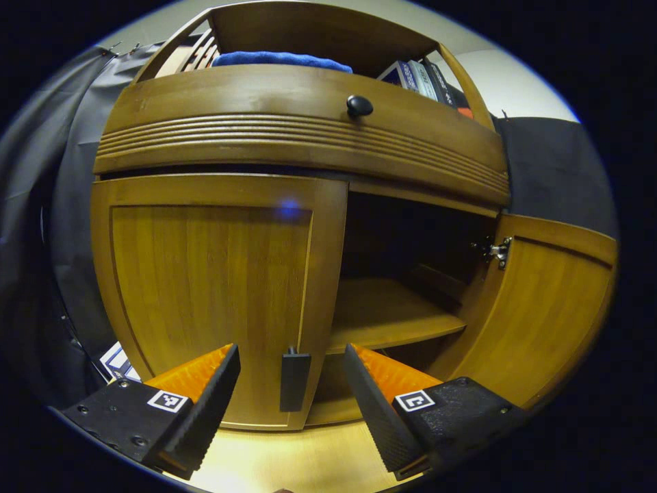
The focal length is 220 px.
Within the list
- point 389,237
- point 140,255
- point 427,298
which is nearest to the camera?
point 140,255

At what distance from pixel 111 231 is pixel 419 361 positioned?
1.937ft

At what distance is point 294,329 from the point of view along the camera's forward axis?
0.699 feet

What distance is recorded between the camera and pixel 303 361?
0.607ft

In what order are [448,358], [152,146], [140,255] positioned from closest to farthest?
1. [152,146]
2. [140,255]
3. [448,358]

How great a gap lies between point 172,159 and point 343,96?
178 mm

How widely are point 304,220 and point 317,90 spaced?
5.96 inches

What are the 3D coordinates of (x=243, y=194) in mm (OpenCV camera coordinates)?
(-70, -50, 167)

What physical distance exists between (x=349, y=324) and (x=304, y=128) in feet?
0.937

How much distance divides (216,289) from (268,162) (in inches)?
5.49

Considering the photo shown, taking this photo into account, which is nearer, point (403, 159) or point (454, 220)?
point (403, 159)

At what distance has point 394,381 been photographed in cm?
9.3

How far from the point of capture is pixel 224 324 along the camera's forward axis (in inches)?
7.49

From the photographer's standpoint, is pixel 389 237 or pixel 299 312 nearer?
pixel 299 312

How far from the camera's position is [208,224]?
166 mm

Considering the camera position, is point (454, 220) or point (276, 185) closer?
point (276, 185)

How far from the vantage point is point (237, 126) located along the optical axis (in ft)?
0.498

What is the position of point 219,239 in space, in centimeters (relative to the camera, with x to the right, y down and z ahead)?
(-9.4, -0.7, 17.2)

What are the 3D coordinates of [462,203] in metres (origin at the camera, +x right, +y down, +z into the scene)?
(0.168, -0.059, 0.230)

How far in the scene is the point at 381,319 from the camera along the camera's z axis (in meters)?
0.324

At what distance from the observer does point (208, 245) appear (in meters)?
0.170

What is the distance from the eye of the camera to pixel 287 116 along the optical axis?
0.162 m

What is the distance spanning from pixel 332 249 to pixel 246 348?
0.506 ft
